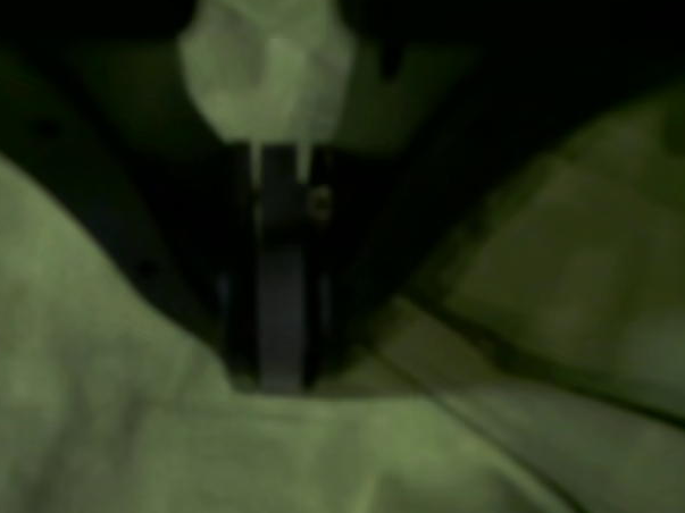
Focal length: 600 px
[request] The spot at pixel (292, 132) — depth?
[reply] approx. 13.7cm
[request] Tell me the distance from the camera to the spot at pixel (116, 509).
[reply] approx. 11.5cm
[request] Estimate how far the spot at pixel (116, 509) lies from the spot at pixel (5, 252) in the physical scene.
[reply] approx. 6.1cm
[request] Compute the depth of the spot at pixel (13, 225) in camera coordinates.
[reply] approx. 12.9cm
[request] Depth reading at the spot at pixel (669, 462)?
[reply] approx. 12.1cm
